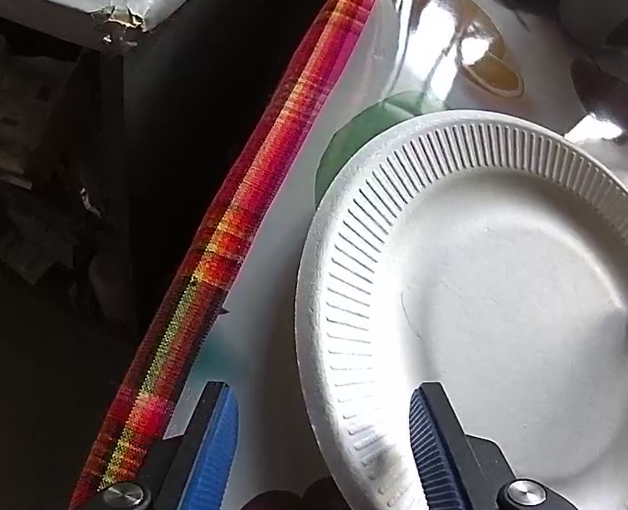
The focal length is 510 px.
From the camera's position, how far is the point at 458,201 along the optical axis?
172 mm

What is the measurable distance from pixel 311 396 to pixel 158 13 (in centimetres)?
17.5

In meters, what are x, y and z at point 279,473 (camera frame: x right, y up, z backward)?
(-0.009, -0.058, -0.127)

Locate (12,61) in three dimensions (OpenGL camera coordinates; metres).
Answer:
(-0.284, 0.184, -0.395)

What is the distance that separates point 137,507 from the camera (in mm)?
73

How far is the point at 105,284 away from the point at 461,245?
1.713 ft

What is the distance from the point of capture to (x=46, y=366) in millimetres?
646

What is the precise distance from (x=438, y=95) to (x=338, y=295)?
0.374 ft

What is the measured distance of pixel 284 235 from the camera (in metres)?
0.157

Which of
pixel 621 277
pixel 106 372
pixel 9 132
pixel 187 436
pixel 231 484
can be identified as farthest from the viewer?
pixel 106 372

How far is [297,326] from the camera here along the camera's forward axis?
0.427 ft

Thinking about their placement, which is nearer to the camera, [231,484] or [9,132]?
[231,484]

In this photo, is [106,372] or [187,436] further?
[106,372]

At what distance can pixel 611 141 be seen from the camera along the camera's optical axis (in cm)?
24.0

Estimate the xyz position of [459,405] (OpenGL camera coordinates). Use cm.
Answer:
(4.4, -4.6, -14.5)

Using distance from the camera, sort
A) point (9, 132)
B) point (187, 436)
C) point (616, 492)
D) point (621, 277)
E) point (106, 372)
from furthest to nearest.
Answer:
point (106, 372) > point (9, 132) > point (621, 277) > point (616, 492) > point (187, 436)

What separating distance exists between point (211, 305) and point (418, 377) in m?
0.063

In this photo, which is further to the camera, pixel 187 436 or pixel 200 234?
pixel 200 234

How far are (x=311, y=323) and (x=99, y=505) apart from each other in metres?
0.071

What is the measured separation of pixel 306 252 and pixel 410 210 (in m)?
0.041

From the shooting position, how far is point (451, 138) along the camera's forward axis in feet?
0.572

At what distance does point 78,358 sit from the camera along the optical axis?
665 mm

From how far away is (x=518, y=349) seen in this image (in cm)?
15.9
